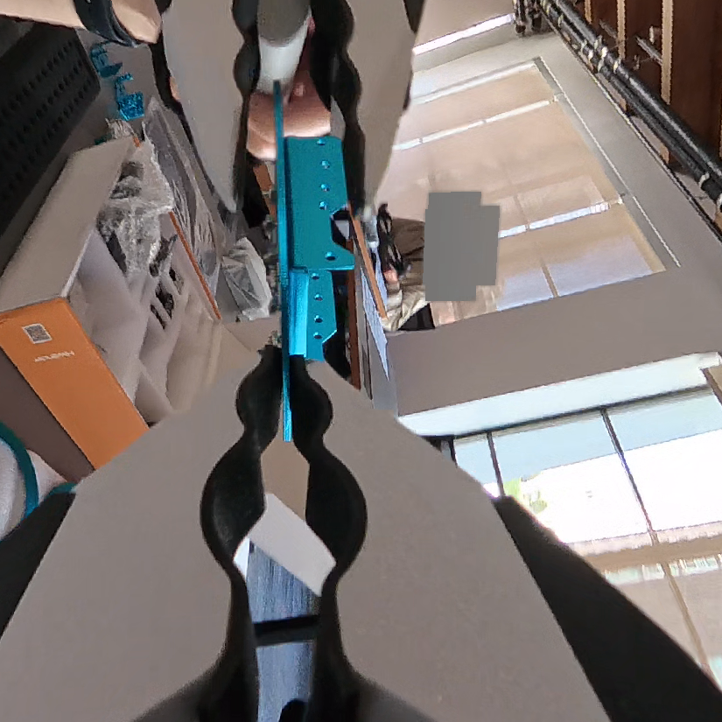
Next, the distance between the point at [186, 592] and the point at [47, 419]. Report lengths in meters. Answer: 0.666 m.
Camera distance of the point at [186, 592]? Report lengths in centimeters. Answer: 7.7 cm.
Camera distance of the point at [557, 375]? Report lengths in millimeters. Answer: 5071 mm.
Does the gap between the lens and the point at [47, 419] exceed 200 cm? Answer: No.
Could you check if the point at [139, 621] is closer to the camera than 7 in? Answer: Yes.
